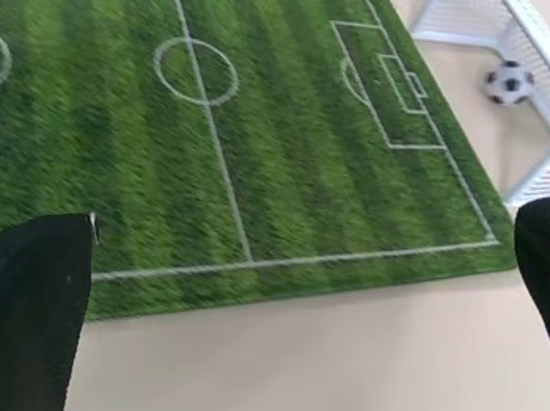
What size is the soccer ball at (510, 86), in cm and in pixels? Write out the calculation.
Physical span ≈ 2.3 cm
Edges: (493, 69), (524, 100)
Apparent span = √((524 - 493)² + (100 - 69)²) = 44 px
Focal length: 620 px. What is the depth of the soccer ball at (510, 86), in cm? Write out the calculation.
Depth = focal length · physical span / apparent span = 620 · 2.3 / 44 = 32.4 cm
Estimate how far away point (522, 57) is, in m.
0.335
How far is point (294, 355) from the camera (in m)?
0.189
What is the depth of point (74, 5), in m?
0.248
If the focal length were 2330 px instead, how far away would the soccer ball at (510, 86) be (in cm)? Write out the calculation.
Depth = focal length · physical span / apparent span = 2330 · 2.3 / 44 = 121.8 cm
